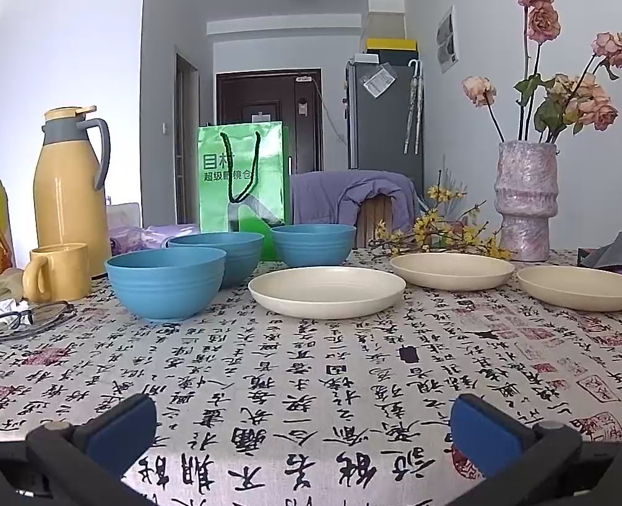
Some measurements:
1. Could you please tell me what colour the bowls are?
They are blue.
2. The desk seen at (307,380) closer than the spot at (267,347)?
Yes
3. Quick one: depth of the spot at (444,109)? Report lengths in inches. Leave out the unit.
109.1
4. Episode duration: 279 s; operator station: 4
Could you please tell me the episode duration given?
279 s
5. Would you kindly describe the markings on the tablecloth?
It is covered in black Chinese calligraphy with some red seal-like marks.
6. Depth estimate for the spot at (455,121), please. Report lengths in inches. Leave out the unit.
100.8
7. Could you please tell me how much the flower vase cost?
I'm sorry, but I can't tell the vase's price from the photo.
8. does the camera sit more than 100 inches from the spot at (223,5)
Yes
